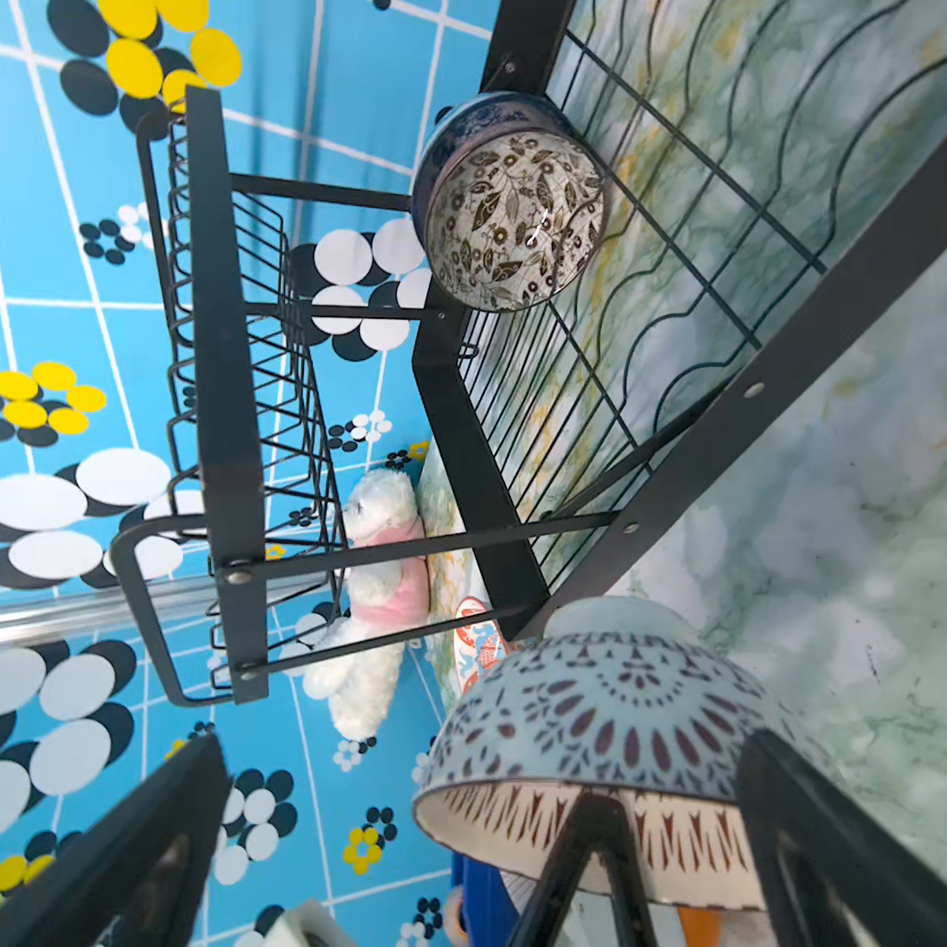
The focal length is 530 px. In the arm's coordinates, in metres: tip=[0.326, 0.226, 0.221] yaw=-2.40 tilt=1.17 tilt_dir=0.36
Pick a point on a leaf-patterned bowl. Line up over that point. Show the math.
Leaf-patterned bowl: pixel (507, 202)
Where the gripper would land: (706, 693)
Offset right in the picture: about -0.211 m
Offset up in the picture: about 0.171 m
Picture right, in the arm's axes = (cos(yaw), sin(yaw)) = (cos(-2.40), sin(-2.40)) = (-0.737, -0.675)
Picture up, in the arm's axes = (-sin(yaw), cos(yaw)) = (0.675, -0.737)
Move = offset right * picture right + offset up * picture up = -0.211 * (-0.737, -0.675) + 0.171 * (0.675, -0.737) = (0.271, 0.016) m
Goal = tip + move = (0.326, 0.226) + (0.271, 0.016) = (0.597, 0.242) m
Length of the move = sqrt(0.271^2 + 0.016^2) = 0.271 m
Lined up to begin with (within 0.02 m)? 0.271 >= 0.02, so no
